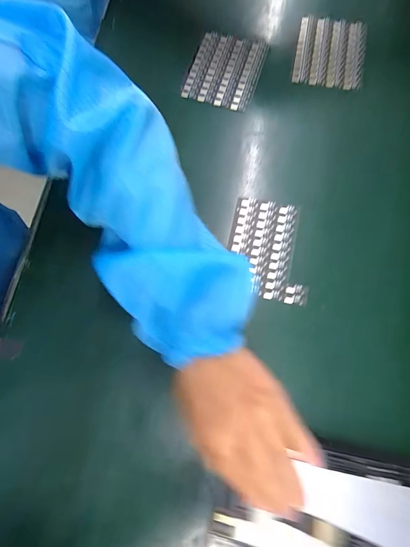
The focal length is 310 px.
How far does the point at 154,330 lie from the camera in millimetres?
239

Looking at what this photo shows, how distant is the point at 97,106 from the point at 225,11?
1.112ft

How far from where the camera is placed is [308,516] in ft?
0.77

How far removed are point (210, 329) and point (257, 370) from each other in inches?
1.85

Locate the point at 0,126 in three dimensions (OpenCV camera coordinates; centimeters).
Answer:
(-13.1, -9.4, 19.7)

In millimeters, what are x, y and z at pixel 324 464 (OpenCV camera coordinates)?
(92, 147, 241)

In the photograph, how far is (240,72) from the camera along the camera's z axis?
1.196ft

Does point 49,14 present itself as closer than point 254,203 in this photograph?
Yes

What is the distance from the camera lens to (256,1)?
0.40 metres

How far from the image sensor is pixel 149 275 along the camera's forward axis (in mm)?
230

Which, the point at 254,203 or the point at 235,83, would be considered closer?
the point at 254,203

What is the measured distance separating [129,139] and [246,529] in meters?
0.30

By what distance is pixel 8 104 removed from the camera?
193 mm

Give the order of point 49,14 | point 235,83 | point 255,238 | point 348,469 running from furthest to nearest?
point 235,83 → point 255,238 → point 348,469 → point 49,14

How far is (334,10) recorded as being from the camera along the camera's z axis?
39.3 centimetres

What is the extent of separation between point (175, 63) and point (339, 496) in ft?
2.21

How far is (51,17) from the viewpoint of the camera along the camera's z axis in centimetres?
21.4

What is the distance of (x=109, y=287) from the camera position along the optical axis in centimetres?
26.8

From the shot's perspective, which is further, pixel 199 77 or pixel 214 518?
pixel 199 77

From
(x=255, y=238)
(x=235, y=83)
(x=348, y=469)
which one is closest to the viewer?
(x=348, y=469)

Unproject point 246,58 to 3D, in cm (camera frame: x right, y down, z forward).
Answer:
(5.0, -25.5, 36.6)

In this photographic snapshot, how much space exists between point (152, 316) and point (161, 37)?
0.55 m

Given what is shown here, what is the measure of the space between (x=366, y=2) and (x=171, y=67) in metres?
0.35
